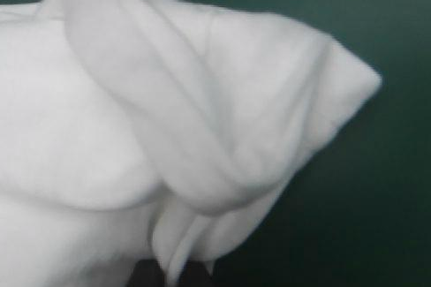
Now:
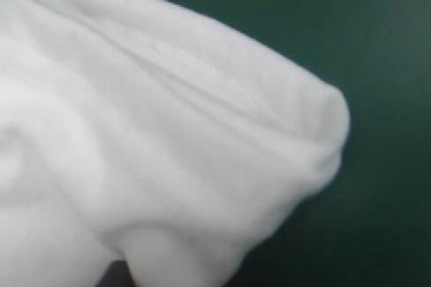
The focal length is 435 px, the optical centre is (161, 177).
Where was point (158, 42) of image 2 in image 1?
out of view
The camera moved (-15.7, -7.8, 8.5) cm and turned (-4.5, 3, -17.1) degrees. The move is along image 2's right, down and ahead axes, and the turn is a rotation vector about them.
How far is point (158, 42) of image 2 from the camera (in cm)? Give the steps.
In image 1: out of view, so can't triangulate
Estimated depth ≈ 12.5 cm
